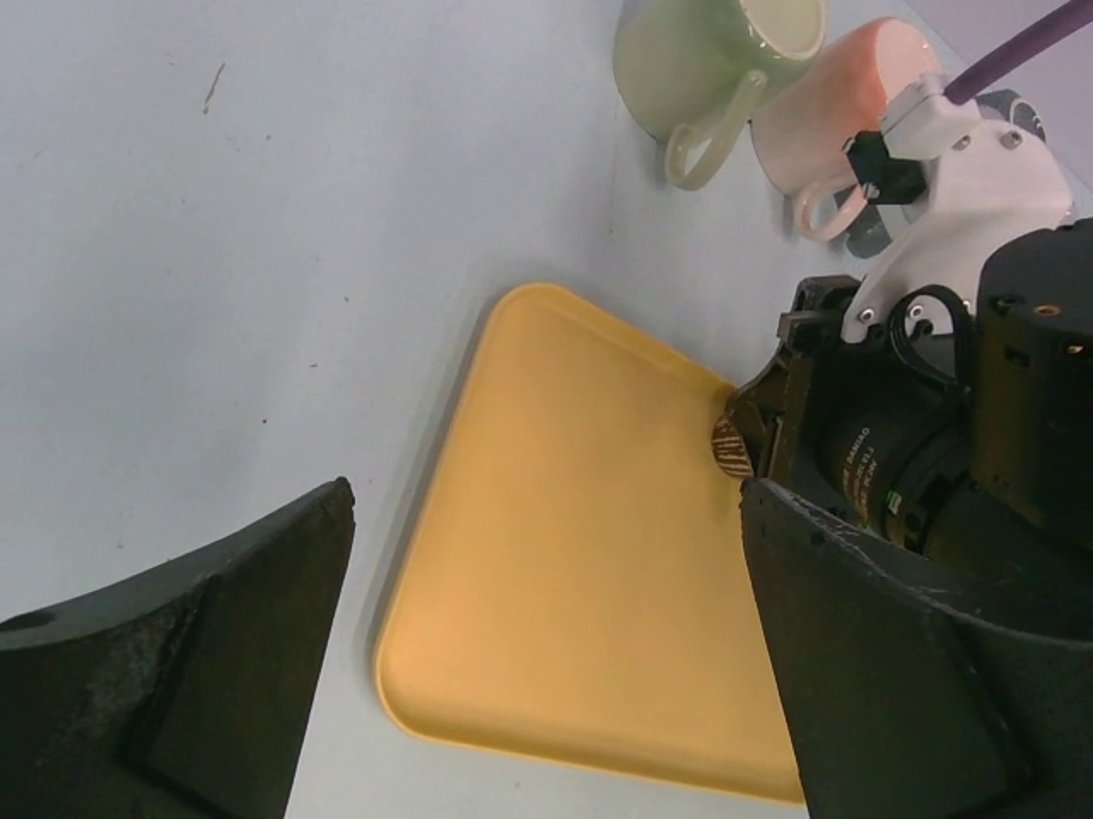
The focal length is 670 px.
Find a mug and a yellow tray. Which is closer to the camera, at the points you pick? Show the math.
Mug: at (803, 128), depth ≈ 41.9 cm
Yellow tray: at (571, 623), depth ≈ 33.3 cm
Comparison: 33.3 < 41.9
Closer to the camera: yellow tray
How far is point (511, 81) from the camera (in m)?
0.353
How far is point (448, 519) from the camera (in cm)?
30.6
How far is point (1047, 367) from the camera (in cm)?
13.6
